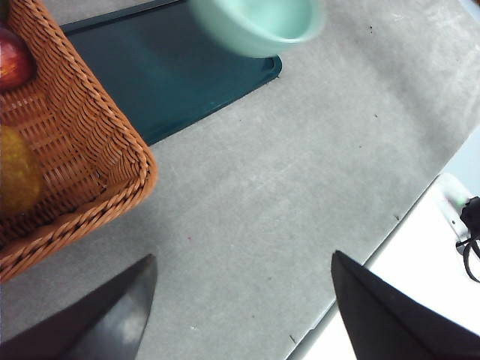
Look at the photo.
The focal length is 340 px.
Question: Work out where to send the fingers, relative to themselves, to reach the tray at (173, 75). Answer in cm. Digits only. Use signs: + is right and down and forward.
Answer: [-8.6, -4.6, 31.6]

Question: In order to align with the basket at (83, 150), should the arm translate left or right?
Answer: left

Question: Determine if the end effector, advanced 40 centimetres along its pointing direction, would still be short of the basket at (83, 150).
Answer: No.

